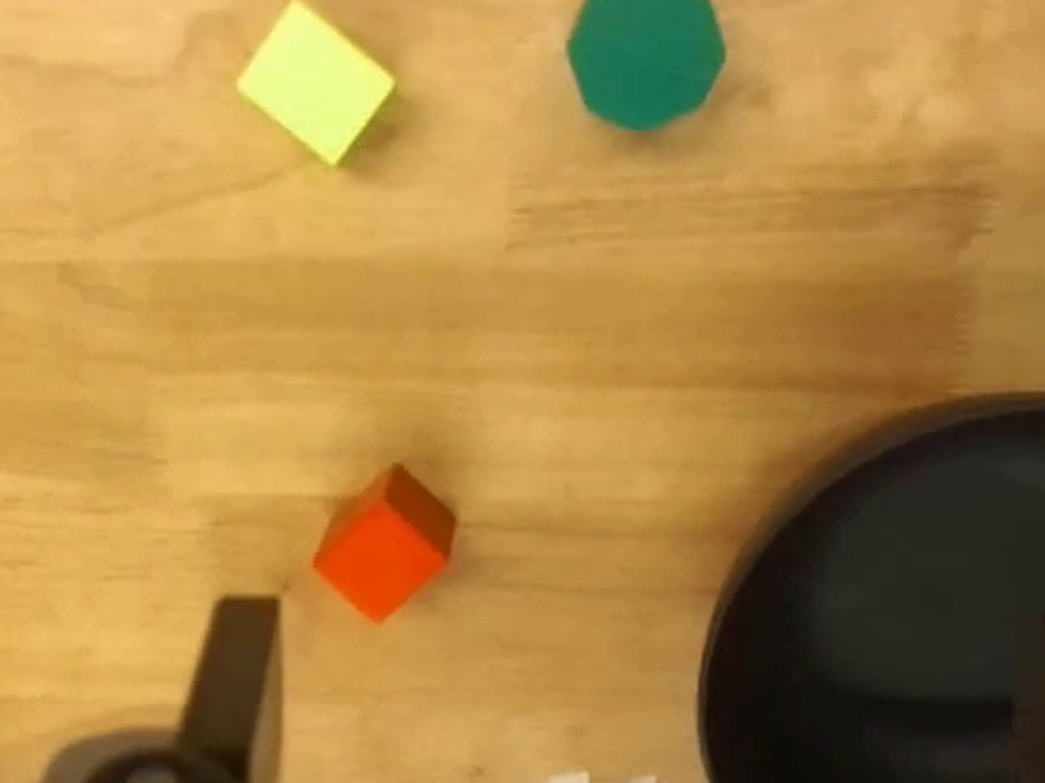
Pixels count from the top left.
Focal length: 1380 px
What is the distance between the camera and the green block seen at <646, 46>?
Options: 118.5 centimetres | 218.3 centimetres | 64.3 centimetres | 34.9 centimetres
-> 34.9 centimetres
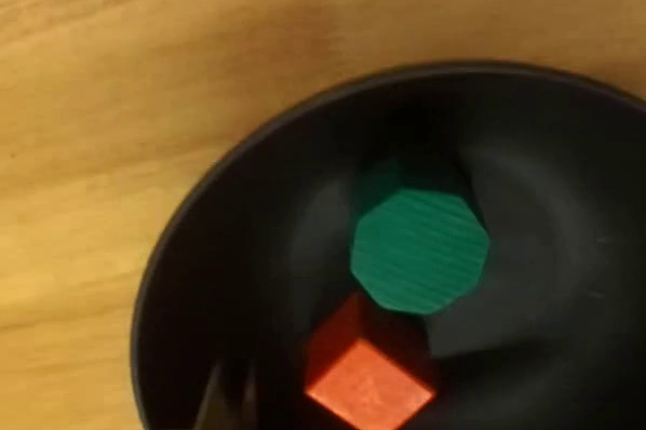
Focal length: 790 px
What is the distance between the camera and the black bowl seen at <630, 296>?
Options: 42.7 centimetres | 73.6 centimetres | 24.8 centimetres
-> 24.8 centimetres
